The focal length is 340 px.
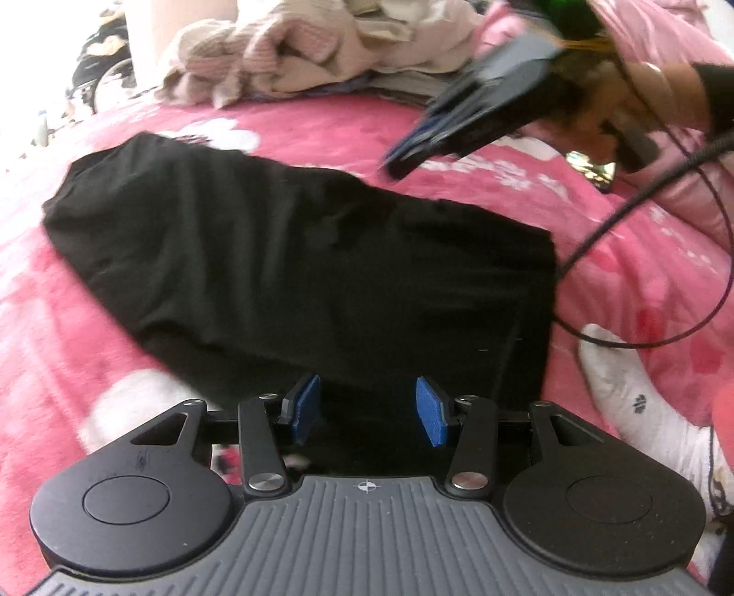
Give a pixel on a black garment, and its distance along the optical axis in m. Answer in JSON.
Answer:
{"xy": [298, 257], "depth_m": 0.238}

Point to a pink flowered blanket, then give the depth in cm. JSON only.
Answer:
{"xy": [321, 133], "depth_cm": 39.3}

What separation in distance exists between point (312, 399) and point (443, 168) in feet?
0.993

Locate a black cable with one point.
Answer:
(642, 193)

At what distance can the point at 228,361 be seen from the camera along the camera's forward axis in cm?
18.7

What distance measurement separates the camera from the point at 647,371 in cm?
23.3

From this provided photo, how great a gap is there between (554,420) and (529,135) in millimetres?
490

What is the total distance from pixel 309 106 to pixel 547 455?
1.800 feet

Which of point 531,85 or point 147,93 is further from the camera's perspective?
point 147,93

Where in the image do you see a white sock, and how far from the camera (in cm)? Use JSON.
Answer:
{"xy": [633, 394], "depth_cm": 19.4}

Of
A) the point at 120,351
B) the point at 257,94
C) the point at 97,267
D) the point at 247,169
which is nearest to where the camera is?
the point at 120,351

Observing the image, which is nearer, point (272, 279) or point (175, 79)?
point (272, 279)

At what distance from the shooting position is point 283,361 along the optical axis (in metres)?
0.189

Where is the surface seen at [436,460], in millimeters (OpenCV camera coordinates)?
(35, 82, 165)

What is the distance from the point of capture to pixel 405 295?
22.6 cm

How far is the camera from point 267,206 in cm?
26.6

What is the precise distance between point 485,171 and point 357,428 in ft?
1.012

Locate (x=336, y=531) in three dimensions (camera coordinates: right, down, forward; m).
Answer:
(-0.006, 0.039, 0.050)

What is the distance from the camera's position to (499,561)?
4.0 cm

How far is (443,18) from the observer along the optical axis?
408 mm

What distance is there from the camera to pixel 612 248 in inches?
11.41
